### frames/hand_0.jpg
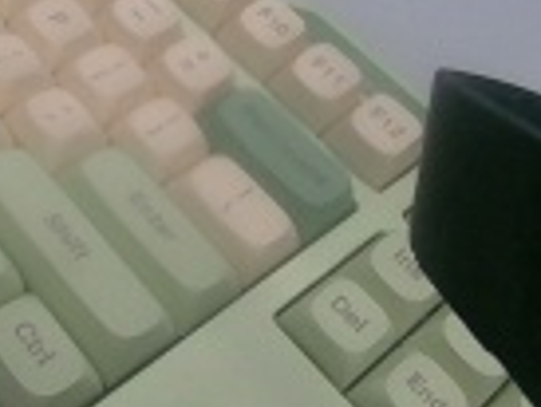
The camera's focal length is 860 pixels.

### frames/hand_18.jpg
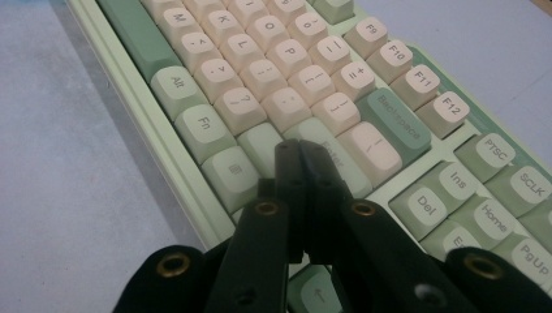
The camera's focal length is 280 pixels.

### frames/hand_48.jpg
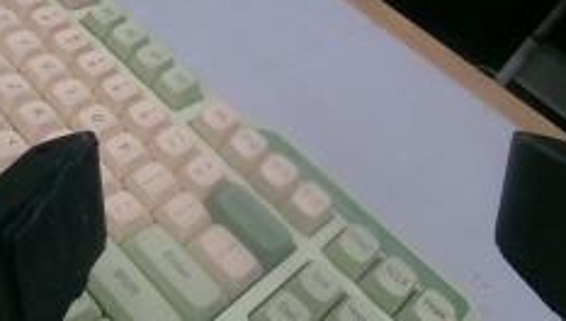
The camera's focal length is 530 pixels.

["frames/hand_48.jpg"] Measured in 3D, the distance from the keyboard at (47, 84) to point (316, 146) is 155 mm.
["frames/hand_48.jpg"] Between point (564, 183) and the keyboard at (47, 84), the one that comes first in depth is point (564, 183).
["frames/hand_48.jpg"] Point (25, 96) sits 215 mm from the camera.
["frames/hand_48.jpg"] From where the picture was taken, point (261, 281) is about 201 mm away.
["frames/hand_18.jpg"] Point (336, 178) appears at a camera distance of 79 mm.
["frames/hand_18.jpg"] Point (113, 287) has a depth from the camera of 106 mm.
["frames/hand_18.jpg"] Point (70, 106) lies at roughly 136 mm from the camera.
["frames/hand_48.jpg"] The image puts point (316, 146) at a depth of 316 mm.
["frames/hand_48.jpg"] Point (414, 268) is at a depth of 229 mm.
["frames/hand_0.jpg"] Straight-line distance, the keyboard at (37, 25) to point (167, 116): 38 mm.
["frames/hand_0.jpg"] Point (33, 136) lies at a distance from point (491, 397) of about 103 mm.
